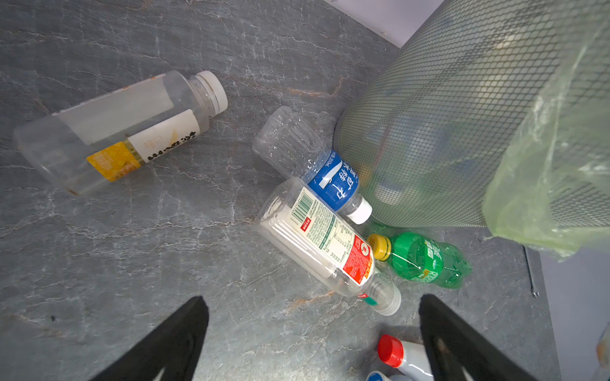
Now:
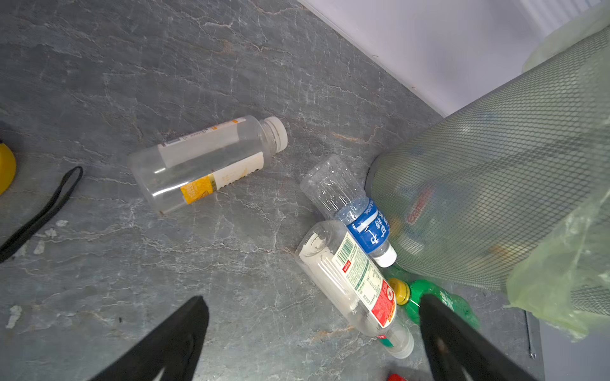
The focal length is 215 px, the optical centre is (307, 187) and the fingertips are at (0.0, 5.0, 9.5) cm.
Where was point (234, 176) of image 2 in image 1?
[162, 141]
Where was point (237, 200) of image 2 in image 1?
[181, 173]
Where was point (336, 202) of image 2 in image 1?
[292, 158]
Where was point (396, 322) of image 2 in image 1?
[382, 279]
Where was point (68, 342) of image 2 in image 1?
out of view
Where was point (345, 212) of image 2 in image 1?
[303, 167]
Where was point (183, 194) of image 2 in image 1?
[94, 166]
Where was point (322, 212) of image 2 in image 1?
[283, 174]
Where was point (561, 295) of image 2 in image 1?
[539, 208]
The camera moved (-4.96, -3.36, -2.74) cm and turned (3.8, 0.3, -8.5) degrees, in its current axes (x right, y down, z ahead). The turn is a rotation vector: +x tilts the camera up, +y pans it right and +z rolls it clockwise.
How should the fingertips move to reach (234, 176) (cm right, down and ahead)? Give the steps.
Same point in image 1: (162, 141)
Lens distortion: small
Without the rotation = (162, 141) rotated by (-3.8, -0.3, 8.5) degrees = (170, 135)
Disparity in x = 170 − 234 = -64 px
Pixels from centre = 170 − 307 = -137 px
Depth = (focal length × move right − pixels from centre × move ahead) / disparity = (215 × (-4.96) − (-137) × (-2.74)) / (-64) = (-1066.4 − 375.38) / (-64) = -1441.78 / (-64) = 22.5 cm
Right of the camera = (x − centre x) × depth / focal length = (234 − 307) × 22.5 / 215 = -7.6 cm
Down from the camera = (y − centre y) × depth / focal length = (176 − 187) × 22.5 / 215 = -1.2 cm
Offset = (right, down, depth) − fingertips = (-7.6, -1.2, 22.5) − (0.0, 5.0, 9.5) = (-7.6, -6.2, 13.0) cm
Between the fingers? no
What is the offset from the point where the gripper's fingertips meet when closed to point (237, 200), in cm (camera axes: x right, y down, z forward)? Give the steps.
Same point in image 1: (181, 173)
Lens distortion: small
Without the rotation = (181, 173) rotated by (-3.8, -0.3, 8.5) degrees = (183, 169)
Disparity in x = 183 − 237 = -54 px
Pixels from centre = 183 − 307 = -124 px
Depth = (focal length × move right − pixels from centre × move ahead) / disparity = (215 × (-4.96) − (-124) × (-2.74)) / (-54) = (-1066.4 − 339.76) / (-54) = -1406.16 / (-54) = 26.0 cm
Right of the camera = (x − centre x) × depth / focal length = (237 − 307) × 26.0 / 215 = -8.5 cm
Down from the camera = (y − centre y) × depth / focal length = (200 − 187) × 26.0 / 215 = 1.6 cm
Offset = (right, down, depth) − fingertips = (-8.5, 1.6, 26.0) − (0.0, 5.0, 9.5) = (-8.5, -3.4, 16.5) cm
Between the fingers? no
